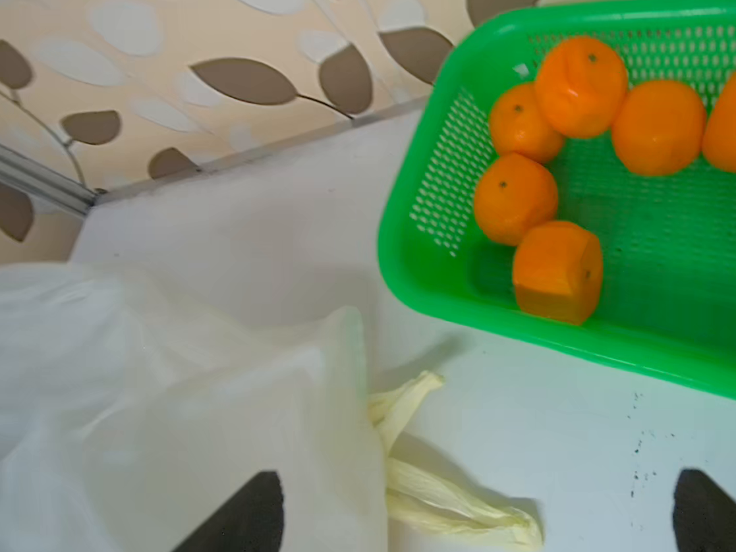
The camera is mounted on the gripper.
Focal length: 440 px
Could you estimate how far point (375, 26) is from the camera?

Estimated at 47 centimeters.

Relative to the camera, is the green basket at (710, 369) nearer than the oranges at (657, 128)? (Y/N)

Y

Quick one: how much further out is point (211, 129) than point (690, 415)?

Around 38 centimeters deeper.

Check whether the distance from the camera to point (381, 43) exceeds 30 centimeters. (Y/N)

Y

how far away is point (17, 251) from the camera in this shot

About 80 centimeters from the camera.

Depth reading at point (729, 98)?

Around 26 centimeters.

Give me the direct distance from the oranges at (657, 128) to the green basket at (710, 369).

approx 19 centimeters

Camera-to-point (673, 88) range?

That's 30 centimeters.

